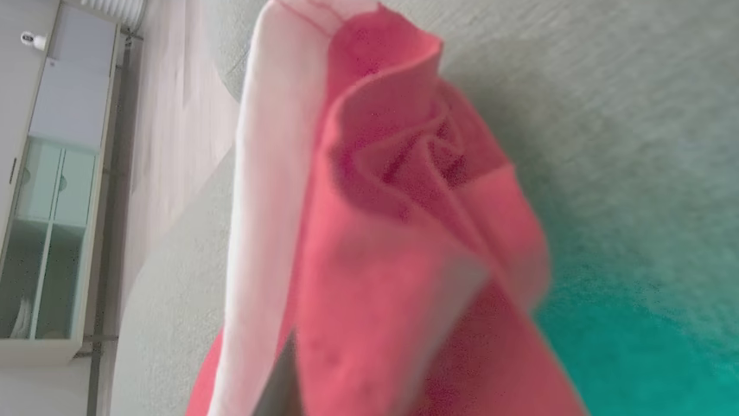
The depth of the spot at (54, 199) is 192.4 cm.
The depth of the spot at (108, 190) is 238.2 cm.
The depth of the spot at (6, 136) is 217.4 cm.
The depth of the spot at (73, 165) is 204.5 cm.
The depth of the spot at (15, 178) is 185.2 cm.
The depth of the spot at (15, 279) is 172.0 cm.
